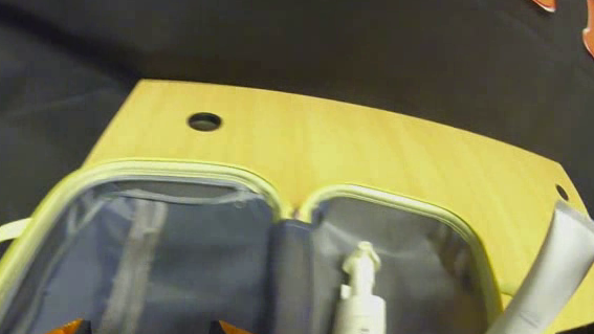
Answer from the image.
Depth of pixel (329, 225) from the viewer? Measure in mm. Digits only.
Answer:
388
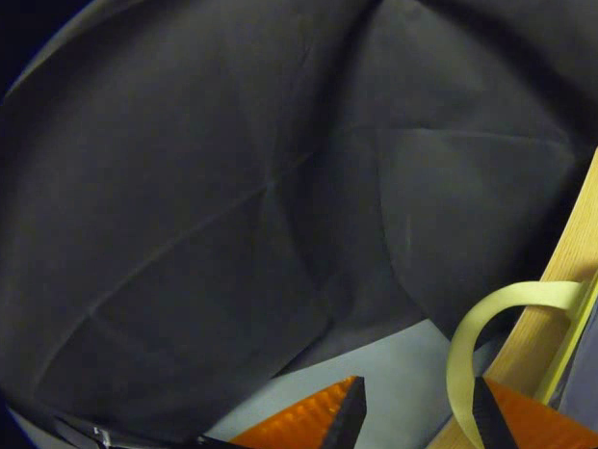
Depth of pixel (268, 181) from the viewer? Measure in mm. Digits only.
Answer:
503
